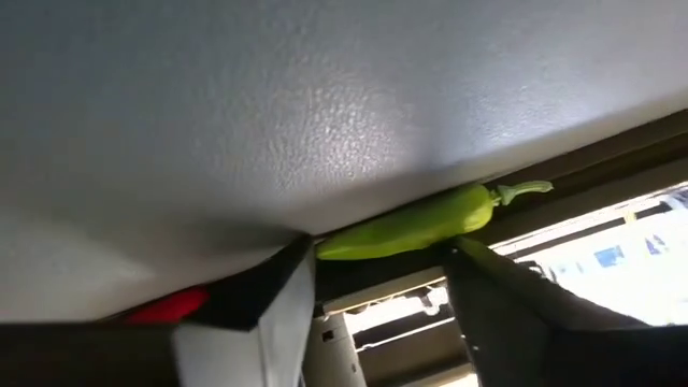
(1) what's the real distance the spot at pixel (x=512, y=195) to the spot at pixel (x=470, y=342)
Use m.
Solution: Around 0.049m.
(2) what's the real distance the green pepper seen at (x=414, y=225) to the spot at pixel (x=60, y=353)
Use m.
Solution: Around 0.090m.
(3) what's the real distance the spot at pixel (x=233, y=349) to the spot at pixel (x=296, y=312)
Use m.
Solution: Around 0.032m.
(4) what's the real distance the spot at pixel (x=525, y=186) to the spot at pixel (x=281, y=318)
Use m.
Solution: Around 0.086m.
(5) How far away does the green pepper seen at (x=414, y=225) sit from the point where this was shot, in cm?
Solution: Around 10.9cm.
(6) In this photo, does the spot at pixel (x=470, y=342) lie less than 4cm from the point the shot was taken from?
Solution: No.
